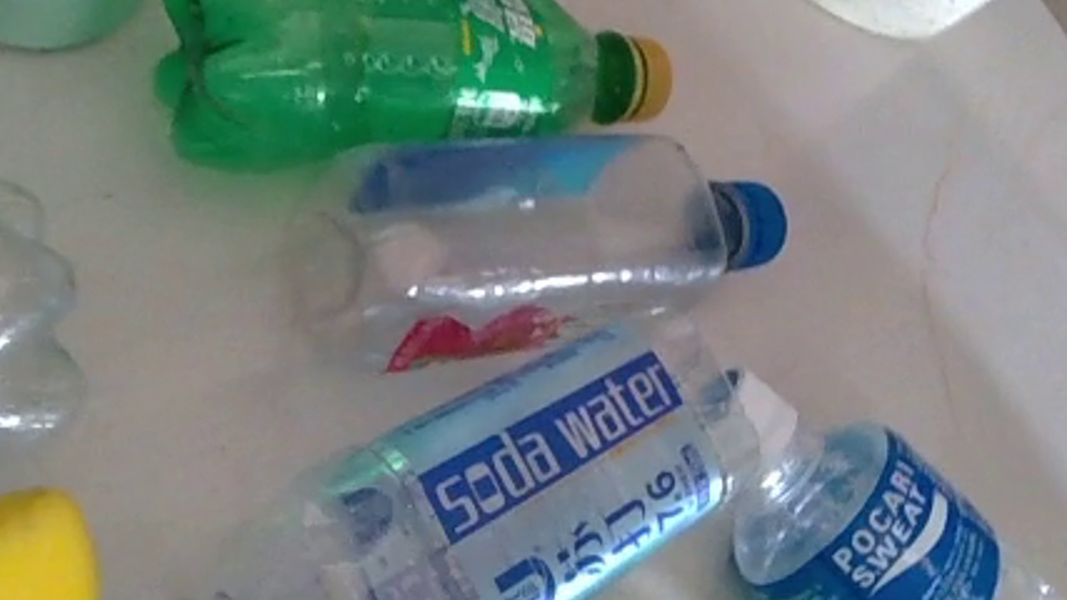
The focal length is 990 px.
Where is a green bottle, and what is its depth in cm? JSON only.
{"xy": [311, 56], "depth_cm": 25.0}
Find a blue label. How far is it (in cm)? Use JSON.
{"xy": [900, 588], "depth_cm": 26.1}
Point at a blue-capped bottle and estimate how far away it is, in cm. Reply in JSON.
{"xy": [418, 556], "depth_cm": 20.0}
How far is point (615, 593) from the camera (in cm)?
27.9
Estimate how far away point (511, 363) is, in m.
0.296
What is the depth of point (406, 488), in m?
0.205
